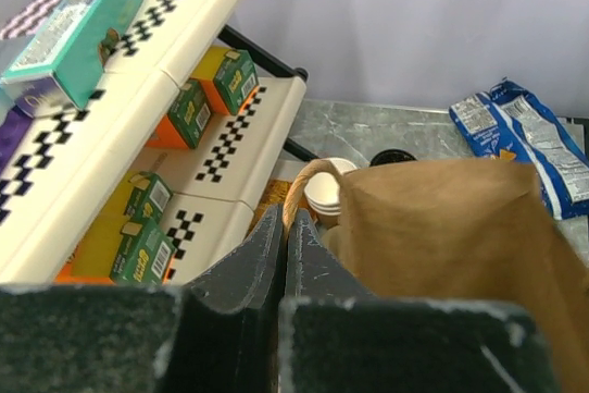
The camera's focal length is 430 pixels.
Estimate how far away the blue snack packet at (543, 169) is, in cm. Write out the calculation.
Physical span ≈ 27.4 cm
Opposite edges: (481, 92), (579, 214)
Span in pixels = √((579 − 481)² + (214 − 92)²) = 156 px
Distance = focal length × physical span ÷ span in pixels = 430 × 27.4 ÷ 156 = 75.5 cm
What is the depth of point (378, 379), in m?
0.030
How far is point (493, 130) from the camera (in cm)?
73.5
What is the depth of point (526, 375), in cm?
3.1
